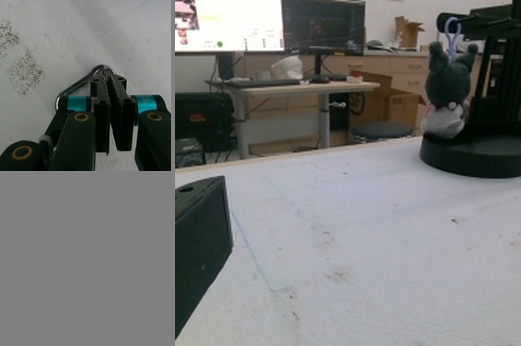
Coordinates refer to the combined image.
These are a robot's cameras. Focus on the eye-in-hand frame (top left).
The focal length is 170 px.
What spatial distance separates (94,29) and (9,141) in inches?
3.94

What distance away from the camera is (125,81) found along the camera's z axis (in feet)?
0.306

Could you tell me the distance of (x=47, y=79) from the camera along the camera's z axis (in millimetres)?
124

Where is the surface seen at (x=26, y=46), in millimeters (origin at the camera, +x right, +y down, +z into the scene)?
(-42, -28, 125)

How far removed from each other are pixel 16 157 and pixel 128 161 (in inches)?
3.59

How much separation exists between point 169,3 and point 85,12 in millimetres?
69

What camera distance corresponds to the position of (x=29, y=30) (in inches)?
4.97

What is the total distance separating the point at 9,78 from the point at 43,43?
34 mm

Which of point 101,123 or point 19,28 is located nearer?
point 101,123

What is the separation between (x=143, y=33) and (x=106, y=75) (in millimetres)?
47

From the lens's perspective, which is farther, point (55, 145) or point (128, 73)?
point (128, 73)

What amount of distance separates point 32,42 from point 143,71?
8.5cm

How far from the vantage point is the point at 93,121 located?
0.222 feet

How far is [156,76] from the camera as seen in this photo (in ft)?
0.429

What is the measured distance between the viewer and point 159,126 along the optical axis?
64mm

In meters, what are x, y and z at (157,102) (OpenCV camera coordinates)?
(0.034, 0.008, 0.082)

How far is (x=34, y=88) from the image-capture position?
123 millimetres

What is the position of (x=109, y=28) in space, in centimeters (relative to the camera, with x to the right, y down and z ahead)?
(1.9, -4.4, 13.2)

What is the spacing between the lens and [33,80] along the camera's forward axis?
12.3 cm

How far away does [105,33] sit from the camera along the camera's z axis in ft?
0.429
